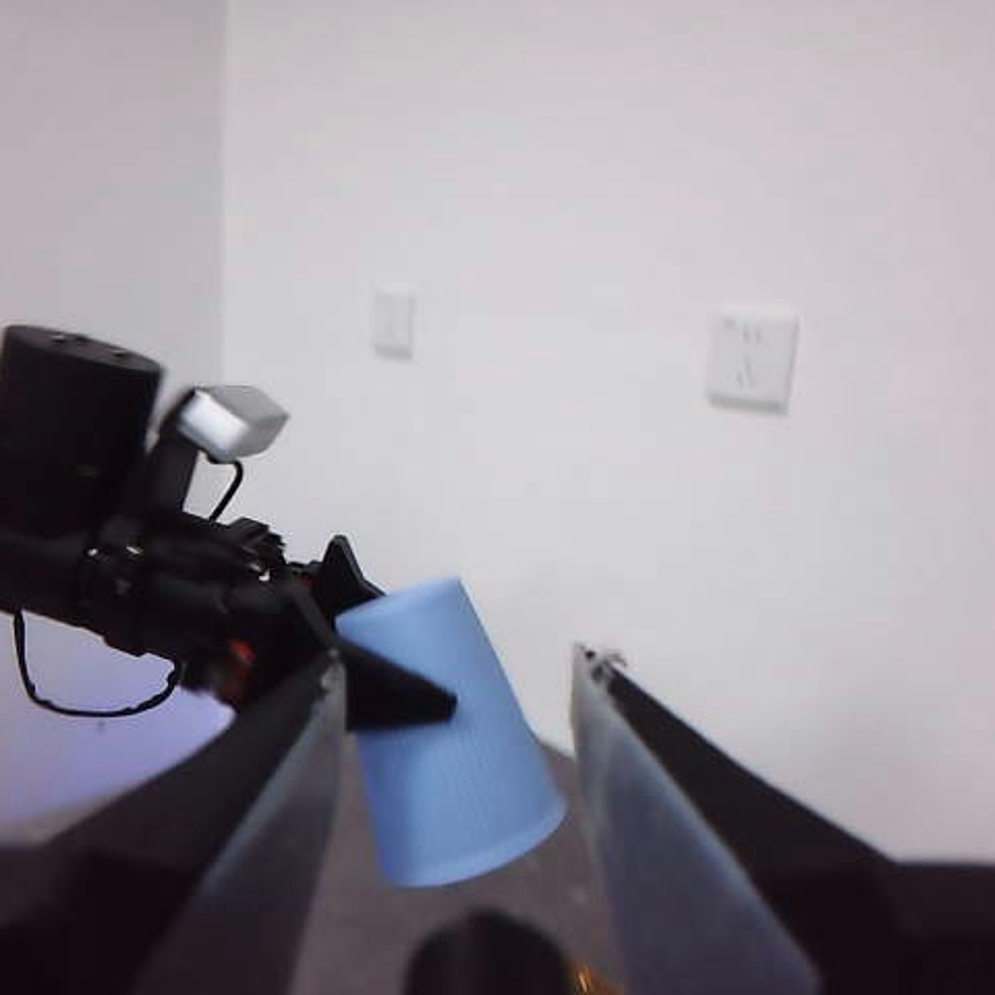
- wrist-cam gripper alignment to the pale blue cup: left 0.3 centimeters and down 16.7 centimeters
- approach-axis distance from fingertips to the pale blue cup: 17.7 centimeters
